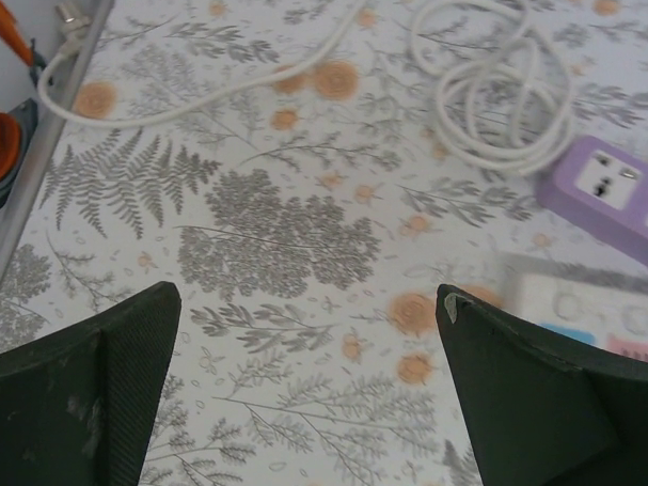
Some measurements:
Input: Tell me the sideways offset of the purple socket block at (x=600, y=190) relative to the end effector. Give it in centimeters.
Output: Right 20.1 cm.
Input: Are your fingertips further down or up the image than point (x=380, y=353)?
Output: Up.
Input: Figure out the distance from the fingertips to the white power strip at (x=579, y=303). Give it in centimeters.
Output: 21.2 cm.
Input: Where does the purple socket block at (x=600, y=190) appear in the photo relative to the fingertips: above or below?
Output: Above.
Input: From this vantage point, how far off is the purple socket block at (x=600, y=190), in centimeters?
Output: 28.3 cm.
